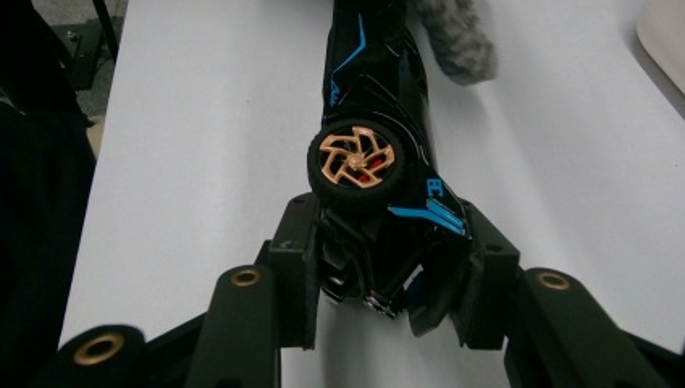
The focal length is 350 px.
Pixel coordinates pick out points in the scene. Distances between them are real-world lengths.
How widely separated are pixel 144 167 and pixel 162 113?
30 millimetres

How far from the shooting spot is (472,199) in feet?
0.478

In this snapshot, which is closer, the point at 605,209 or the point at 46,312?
the point at 605,209

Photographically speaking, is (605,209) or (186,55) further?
(186,55)

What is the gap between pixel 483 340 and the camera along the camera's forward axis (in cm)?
7.5

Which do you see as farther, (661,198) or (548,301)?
(661,198)

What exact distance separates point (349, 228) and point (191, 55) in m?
0.158

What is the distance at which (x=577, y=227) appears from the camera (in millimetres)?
140

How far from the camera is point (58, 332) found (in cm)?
18.0

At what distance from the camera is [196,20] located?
19.8 centimetres

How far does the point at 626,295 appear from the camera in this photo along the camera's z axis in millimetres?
128

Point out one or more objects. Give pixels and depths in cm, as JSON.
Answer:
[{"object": "black toy car", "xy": [375, 97], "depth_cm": 8.0}]

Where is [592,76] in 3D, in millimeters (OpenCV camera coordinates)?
(131, -62, 181)

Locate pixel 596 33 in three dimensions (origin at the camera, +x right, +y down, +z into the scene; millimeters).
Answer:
(145, -92, 198)

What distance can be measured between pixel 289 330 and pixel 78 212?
0.203 meters

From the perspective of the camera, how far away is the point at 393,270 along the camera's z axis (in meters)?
0.077

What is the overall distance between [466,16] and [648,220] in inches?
4.41

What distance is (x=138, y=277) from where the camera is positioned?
128 millimetres
